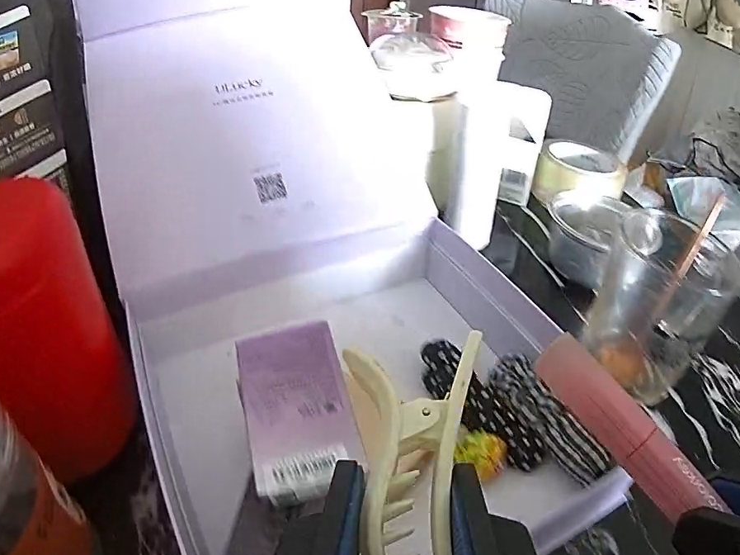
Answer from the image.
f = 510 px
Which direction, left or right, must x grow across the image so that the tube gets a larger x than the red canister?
right
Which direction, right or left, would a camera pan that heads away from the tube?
left
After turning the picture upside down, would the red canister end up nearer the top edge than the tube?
no
